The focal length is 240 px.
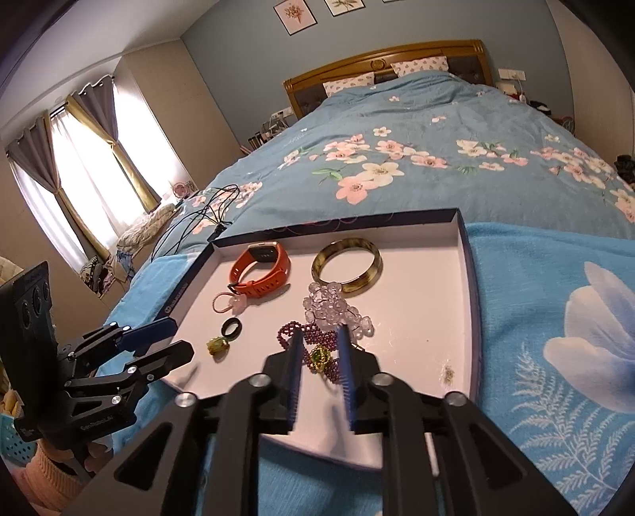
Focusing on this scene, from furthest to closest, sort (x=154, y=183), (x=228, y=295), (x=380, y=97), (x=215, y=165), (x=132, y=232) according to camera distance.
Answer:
(x=215, y=165), (x=154, y=183), (x=132, y=232), (x=380, y=97), (x=228, y=295)

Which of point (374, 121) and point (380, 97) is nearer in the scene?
point (374, 121)

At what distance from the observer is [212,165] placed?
229.6 cm

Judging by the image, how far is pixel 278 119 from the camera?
6.969ft

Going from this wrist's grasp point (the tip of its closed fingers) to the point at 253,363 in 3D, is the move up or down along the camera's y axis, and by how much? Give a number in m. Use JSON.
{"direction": "down", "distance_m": 0.034}

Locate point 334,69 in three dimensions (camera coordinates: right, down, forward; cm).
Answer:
(13.4, -173.5, 151.0)

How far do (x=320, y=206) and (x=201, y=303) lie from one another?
27.2cm

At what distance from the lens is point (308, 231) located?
0.241m

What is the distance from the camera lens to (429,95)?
1.044 m

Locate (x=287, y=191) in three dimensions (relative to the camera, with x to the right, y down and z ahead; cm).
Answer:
(-6.9, -18.3, 51.0)

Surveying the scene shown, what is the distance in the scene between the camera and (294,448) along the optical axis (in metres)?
0.122

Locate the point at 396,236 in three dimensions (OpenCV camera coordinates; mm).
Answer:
(68, -34, 206)

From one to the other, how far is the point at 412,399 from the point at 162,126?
106.35 inches

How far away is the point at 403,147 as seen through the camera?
1.886 ft

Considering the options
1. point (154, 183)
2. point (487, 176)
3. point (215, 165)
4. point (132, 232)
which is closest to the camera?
point (487, 176)

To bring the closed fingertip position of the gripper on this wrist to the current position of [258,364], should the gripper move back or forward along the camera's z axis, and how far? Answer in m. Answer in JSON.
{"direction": "forward", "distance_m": 0.049}

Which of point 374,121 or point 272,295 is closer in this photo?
point 272,295

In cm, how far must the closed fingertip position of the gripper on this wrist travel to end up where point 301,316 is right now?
6.9

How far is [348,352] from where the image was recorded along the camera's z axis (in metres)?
0.097

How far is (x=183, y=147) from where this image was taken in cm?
194.8

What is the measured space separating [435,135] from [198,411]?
0.834 meters

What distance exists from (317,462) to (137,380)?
12.3 centimetres

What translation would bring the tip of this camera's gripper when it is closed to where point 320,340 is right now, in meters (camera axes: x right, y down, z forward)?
(0.000, 0.011, 0.042)

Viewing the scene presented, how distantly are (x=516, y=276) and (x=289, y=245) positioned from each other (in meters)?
0.217

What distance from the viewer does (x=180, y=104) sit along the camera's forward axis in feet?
5.858

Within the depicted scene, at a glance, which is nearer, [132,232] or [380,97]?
[380,97]

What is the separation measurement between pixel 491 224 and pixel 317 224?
6.47 inches
